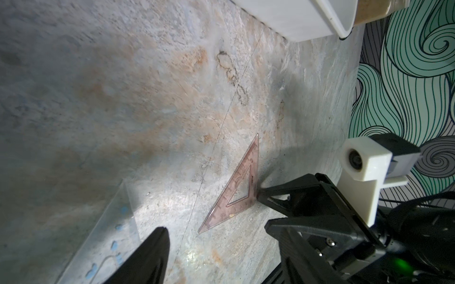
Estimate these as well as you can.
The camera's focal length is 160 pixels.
The lateral offset of the pinkish-brown triangle ruler at column 242, row 172 from the gripper fingertips is 2.1cm right.
The side-to-side move that centers the gripper on the white storage box at column 295, row 19 is 6.7cm right.
The fingertips would draw level with the white storage box at column 295, row 19 after a forward move of 12.2cm.
The remaining forward travel before the fingers are even with the pinkish-brown triangle ruler at column 242, row 172 is 8.9cm.
According to the wrist camera, the white storage box at column 295, row 19 sits relative to the claw's center line at 11.9cm up.
